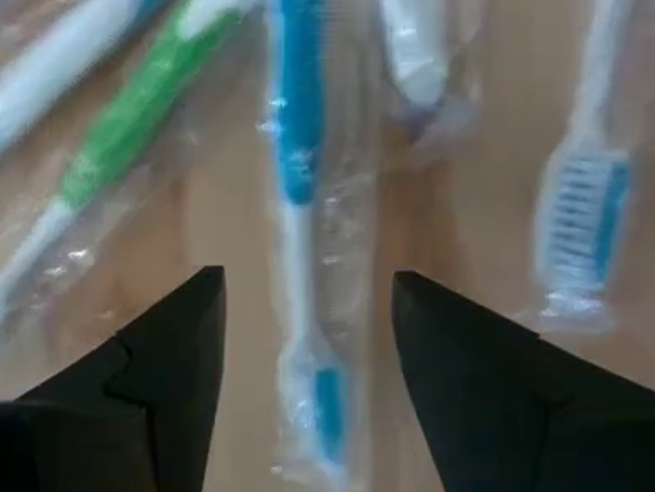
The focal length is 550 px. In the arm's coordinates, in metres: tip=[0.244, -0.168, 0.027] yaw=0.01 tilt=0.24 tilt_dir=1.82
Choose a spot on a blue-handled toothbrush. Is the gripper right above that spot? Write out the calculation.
Blue-handled toothbrush: pixel (293, 141)
Spot straight below the gripper: (307, 264)
Offset right in the image ≈ -0.004 m
Offset up in the image ≈ 0.029 m
Image right, in the arm's axes = (cos(yaw), sin(yaw)) = (cos(0.01), sin(0.01)) = (1.000, 0.010)
Image up, in the arm's axes = (-sin(yaw), cos(yaw)) = (-0.010, 1.000)
Move = offset right × image right + offset up × image up = -0.004 × (1.000, 0.010) + 0.029 × (-0.010, 1.000) = (-0.004, 0.029) m
Target = tip + move = (0.244, -0.168) + (-0.004, 0.029) = (0.240, -0.139) m
Length of the move = √((-0.004)² + 0.029²) = 0.029 m
Lined up (within 0.02 m)? 0.029 ≥ 0.02, so no
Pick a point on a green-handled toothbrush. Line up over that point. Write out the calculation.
Green-handled toothbrush: pixel (113, 141)
Spot straight below the gripper: (307, 264)
Offset right in the image ≈ -0.046 m
Offset up in the image ≈ 0.029 m
Image right, in the arm's axes = (cos(yaw), sin(yaw)) = (cos(0.01), sin(0.01)) = (1.000, 0.010)
Image up, in the arm's axes = (-sin(yaw), cos(yaw)) = (-0.010, 1.000)
Move = offset right × image right + offset up × image up = -0.046 × (1.000, 0.010) + 0.029 × (-0.010, 1.000) = (-0.046, 0.029) m
Target = tip + move = (0.244, -0.168) + (-0.046, 0.029) = (0.198, -0.139) m
Length of the move = √((-0.046)² + 0.029²) = 0.054 m
Already lined up (within 0.02 m)? 0.054 ≥ 0.02, so no
